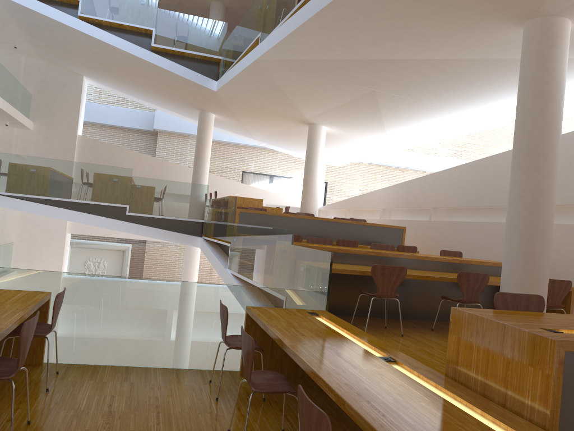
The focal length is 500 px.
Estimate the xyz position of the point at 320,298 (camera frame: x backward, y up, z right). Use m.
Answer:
(-4.64, -0.77, 0.31)

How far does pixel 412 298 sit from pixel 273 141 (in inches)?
389

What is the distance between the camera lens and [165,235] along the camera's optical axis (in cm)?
1055

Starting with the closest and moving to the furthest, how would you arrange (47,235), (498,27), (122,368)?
1. (122,368)
2. (498,27)
3. (47,235)

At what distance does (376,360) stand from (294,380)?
1.62m

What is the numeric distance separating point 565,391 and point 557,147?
11.0 feet

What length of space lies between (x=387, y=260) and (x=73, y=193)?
6.92 metres

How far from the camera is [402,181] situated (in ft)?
37.2

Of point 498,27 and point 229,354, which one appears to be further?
point 498,27

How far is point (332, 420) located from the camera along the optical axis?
11.7ft

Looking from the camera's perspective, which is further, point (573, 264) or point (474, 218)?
point (474, 218)

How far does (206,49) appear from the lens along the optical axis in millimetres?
10773

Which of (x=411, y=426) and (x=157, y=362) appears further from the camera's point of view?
(x=157, y=362)

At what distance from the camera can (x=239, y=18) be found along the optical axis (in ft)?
46.7

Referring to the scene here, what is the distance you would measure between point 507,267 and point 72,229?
40.8 feet

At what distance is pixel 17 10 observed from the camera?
1030 cm

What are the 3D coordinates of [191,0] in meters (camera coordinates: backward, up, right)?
(-13.62, 5.89, -2.62)

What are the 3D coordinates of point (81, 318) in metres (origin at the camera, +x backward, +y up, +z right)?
(-4.23, -0.88, -1.75)

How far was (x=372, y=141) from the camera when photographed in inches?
479

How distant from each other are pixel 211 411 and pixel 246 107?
29.7 ft

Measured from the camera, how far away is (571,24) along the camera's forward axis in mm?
4954

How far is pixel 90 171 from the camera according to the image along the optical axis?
10.1 meters

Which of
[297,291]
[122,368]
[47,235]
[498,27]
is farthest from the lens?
[47,235]
